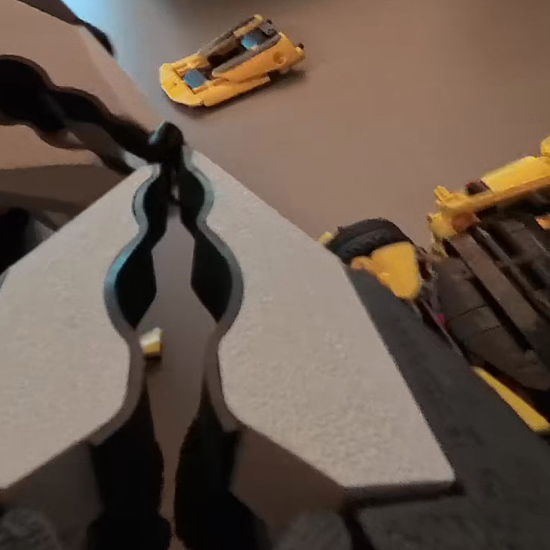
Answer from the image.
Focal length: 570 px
How do the spot at (3, 496) and the spot at (210, 171) compare, which is closer to the camera?
=> spot at (3, 496)
How do the spot at (191, 63) and the spot at (75, 258) compare, which is closer to the camera?
=> spot at (75, 258)
How do the spot at (421, 139) and the spot at (422, 232) compare, which is closer to the camera?
=> spot at (422, 232)
What's the straight distance from the spot at (191, 63) over to the spot at (75, 258)? Measure in cm. Roughly is fine. Leave out the unit.
=> 34
Please give distance of the spot at (210, 171) from the spot at (421, 139). Measure in cm. Roughly is fine. Leave out the unit.
=> 23
Say how far the spot at (422, 232) is from the spot at (3, 496). Measure in cm. Roughly is fine. Leave out the unit.
=> 24
